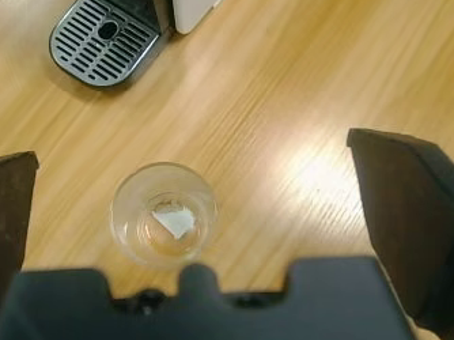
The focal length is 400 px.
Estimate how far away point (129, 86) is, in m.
0.370
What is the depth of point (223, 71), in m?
0.372
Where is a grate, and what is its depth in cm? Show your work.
Pixel: (99, 44)
Endpoints: (61, 20), (137, 67)
Apparent size = sqrt((137 - 61)^2 + (67 - 20)^2) = 89 px
Physical size ≈ 8.2 cm
Depth = focal length * physical size / apparent size = 400 * 8.2 / 89 = 36.9 cm
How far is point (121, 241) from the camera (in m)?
0.343
